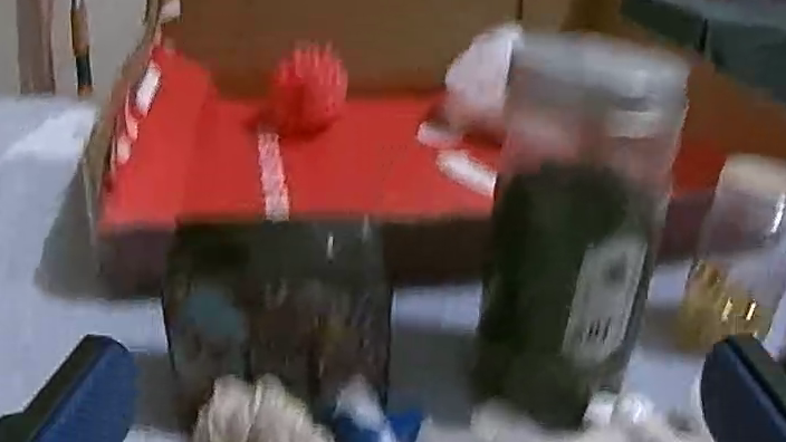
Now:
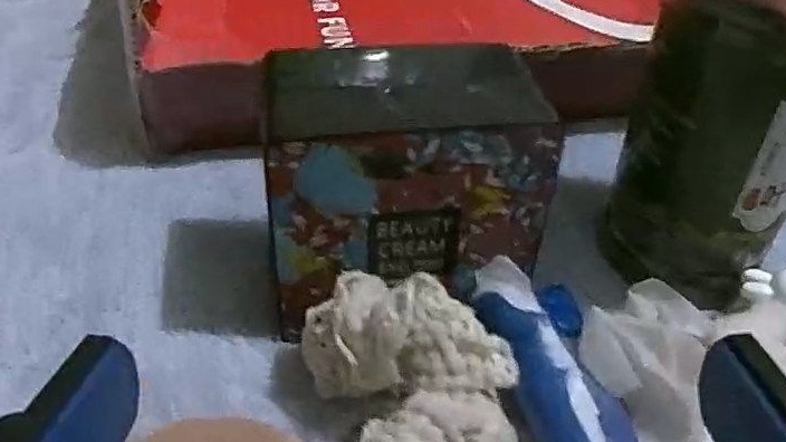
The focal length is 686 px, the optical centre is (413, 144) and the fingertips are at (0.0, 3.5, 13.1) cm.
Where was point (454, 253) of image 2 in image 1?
[316, 376]
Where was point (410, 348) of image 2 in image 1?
[254, 433]
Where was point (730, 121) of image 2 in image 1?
[564, 269]
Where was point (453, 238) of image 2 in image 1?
[313, 363]
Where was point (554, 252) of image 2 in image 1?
[427, 384]
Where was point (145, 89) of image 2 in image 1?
[102, 244]
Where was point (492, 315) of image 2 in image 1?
[345, 426]
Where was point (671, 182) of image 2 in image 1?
[514, 323]
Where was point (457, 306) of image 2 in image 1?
[292, 407]
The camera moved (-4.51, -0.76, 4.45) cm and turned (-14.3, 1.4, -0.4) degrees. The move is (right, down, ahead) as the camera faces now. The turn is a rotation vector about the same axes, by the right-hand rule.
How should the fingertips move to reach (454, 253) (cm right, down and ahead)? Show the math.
Same point in image 1: (316, 376)
Lens distortion: small
Without the rotation = (316, 376) rotated by (14.3, -1.4, 0.4) degrees = (303, 196)
Shift in x = 303 − 454 = -151 px
Pixels from centre = 303 − 413 = -110 px
Depth = (focal length × move right − pixels from centre × move ahead) / shift = (686 × (-4.51) − (-110) × 4.45) / (-151) = (-3093.86 − (-489.5)) / (-151) = -2604.36 / (-151) = 17.2 cm
Right of the camera = (x − centre x) × depth / focal length = (454 − 413) × 17.2 / 686 = 1.0 cm
Down from the camera = (y − centre y) × depth / focal length = (253 − 144) × 17.2 / 686 = 2.7 cm
Offset = (right, down, depth) − fingertips = (1.0, 2.7, 17.2) − (0.0, 3.5, 13.1) = (1.0, -0.8, 4.1) cm
Is that point where the fingertips would close? no
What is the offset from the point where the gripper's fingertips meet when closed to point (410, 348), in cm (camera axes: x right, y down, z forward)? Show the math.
Same point in image 1: (254, 433)
Lens distortion: too large to triangulate
Depth by eye ≈ 13.5 cm
Right of the camera = (x − centre x) × depth / focal length = (410 − 413) × 13.5 / 686 = -0.1 cm
Down from the camera = (y − centre y) × depth / focal length = (348 − 144) × 13.5 / 686 = 4.0 cm
Offset = (right, down, depth) − fingertips = (-0.1, 4.0, 13.5) − (0.0, 3.5, 13.1) = (-0.1, 0.5, 0.4) cm
Is that point where the fingertips would close? yes
